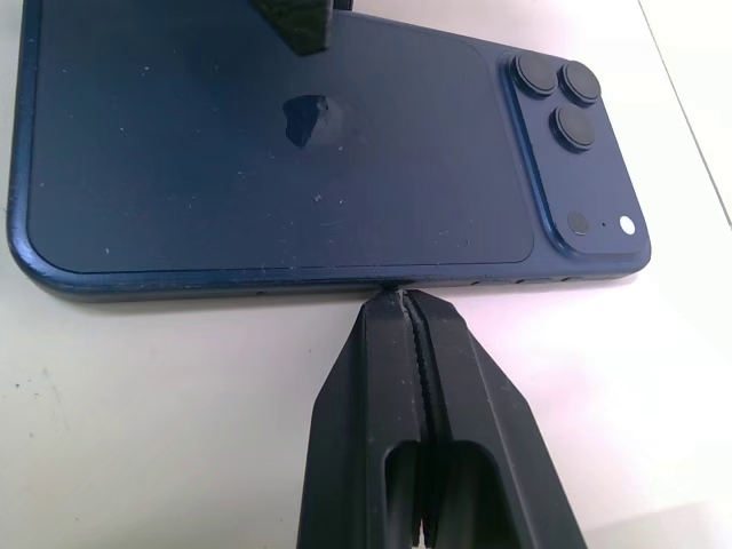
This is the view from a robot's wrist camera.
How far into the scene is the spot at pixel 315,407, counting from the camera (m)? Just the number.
0.065
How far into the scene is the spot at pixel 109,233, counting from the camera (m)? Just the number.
0.080
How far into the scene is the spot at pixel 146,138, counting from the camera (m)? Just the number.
0.087
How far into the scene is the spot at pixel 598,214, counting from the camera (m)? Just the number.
0.126
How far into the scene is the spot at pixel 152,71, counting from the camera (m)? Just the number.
0.091
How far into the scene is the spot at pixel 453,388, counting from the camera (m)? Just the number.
0.063
